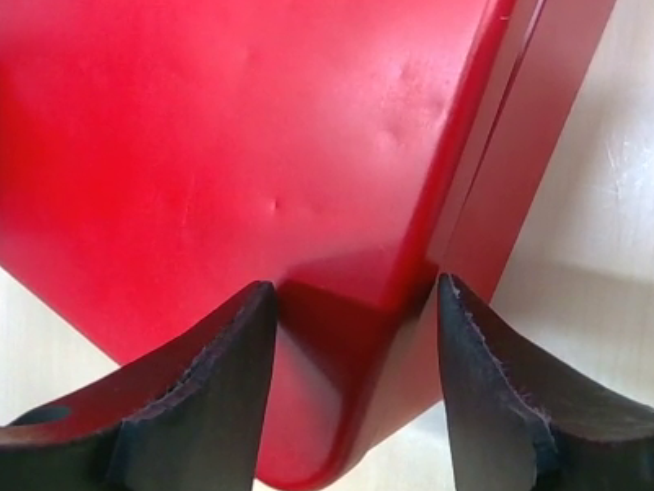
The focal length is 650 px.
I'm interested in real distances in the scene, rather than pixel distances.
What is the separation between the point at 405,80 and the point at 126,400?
7.8 centimetres

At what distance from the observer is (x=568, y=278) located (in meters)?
0.18

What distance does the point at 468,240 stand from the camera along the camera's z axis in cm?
15.1

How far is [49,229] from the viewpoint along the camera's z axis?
0.660 feet

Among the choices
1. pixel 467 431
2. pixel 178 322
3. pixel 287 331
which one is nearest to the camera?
pixel 467 431

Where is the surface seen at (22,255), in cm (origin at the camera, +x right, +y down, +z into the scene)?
(-9.7, 0.3, 21.3)

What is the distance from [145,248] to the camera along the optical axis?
17.5 cm

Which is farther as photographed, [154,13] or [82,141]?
[82,141]

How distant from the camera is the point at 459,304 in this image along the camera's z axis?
123mm

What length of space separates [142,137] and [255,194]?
0.04m

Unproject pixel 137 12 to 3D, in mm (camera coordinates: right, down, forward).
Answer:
(-49, -60, 167)

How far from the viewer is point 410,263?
13.2 centimetres

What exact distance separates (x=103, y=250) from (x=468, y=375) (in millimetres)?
120

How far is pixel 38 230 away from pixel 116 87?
58 mm

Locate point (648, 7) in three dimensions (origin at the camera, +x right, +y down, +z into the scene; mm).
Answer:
(85, -63, 161)

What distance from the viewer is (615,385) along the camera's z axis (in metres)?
0.17

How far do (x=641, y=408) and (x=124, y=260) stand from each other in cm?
14.2

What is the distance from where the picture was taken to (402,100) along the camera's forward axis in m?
0.13

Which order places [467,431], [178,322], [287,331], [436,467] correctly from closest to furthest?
[467,431] < [287,331] < [178,322] < [436,467]

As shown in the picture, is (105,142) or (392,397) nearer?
(392,397)

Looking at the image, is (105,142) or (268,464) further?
(105,142)

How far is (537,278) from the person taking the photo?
0.608 ft

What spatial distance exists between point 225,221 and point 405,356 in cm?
5.3
